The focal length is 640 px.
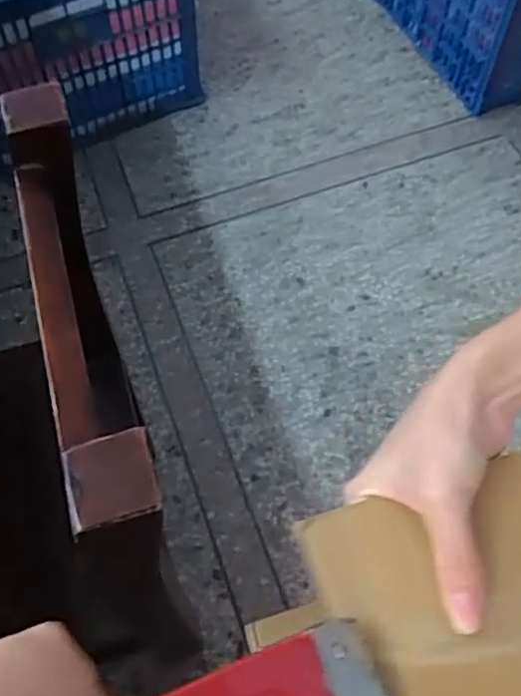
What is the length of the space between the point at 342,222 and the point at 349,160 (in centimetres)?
21.0

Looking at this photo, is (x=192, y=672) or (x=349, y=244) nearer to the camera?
(x=192, y=672)

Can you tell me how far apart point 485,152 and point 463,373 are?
1.504 m

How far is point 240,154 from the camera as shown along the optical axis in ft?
5.238

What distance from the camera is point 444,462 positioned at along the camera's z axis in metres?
0.308

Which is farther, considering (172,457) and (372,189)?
(372,189)

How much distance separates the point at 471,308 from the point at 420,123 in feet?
1.929

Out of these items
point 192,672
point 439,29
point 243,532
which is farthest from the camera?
point 439,29

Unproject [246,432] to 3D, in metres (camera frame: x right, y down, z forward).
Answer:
(-0.028, 0.163, 1.247)

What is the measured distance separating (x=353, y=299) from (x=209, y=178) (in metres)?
0.466

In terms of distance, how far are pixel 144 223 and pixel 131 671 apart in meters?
0.945

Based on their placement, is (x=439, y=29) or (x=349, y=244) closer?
(x=349, y=244)

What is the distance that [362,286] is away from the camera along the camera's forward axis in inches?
56.01

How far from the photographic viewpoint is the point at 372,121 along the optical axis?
66.78 inches

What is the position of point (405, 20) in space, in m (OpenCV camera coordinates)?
(0.408, -0.920, 1.823)

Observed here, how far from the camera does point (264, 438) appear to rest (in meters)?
1.241

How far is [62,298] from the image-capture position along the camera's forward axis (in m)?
0.508

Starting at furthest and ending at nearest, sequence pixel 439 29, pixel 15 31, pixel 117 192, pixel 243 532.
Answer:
pixel 439 29 > pixel 117 192 > pixel 15 31 > pixel 243 532

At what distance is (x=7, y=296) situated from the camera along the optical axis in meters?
1.392

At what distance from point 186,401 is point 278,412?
0.599 feet

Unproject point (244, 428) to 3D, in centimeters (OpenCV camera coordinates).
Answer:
(-3.2, 15.6, 125.2)

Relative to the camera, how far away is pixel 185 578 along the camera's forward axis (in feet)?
3.614

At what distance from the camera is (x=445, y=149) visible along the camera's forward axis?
5.397 feet
